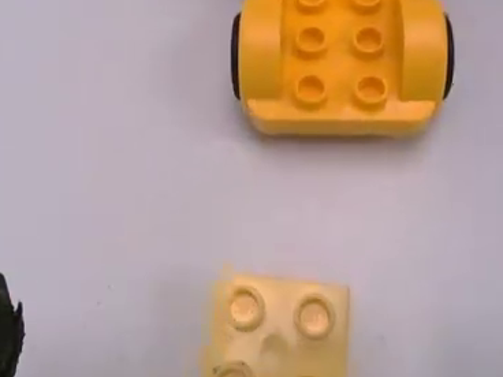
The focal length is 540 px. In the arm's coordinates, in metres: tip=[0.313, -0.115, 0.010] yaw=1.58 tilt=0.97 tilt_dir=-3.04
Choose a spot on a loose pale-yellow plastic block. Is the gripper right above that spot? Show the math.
Loose pale-yellow plastic block: at (278, 361)
Where the gripper would land: (286, 324)
Error right in the picture ≈ -0.002 m
Error up in the picture ≈ -0.007 m
Picture right, in the arm's axes = (cos(yaw), sin(yaw)) = (cos(1.58), sin(1.58)) = (-0.009, 1.000)
Picture up, in the arm's axes = (-sin(yaw), cos(yaw)) = (-1.000, -0.009)
Move = error right × picture right + error up × picture up = -0.002 × (-0.009, 1.000) + (-0.007) × (-1.000, -0.009) = (0.007, -0.002) m
Goal = tip + move = (0.313, -0.115) + (0.007, -0.002) = (0.320, -0.117) m
Distance to move = √(0.007² + (-0.002)²) = 0.007 m
Lined up (within 0.02 m)? 0.007 < 0.02, so yes
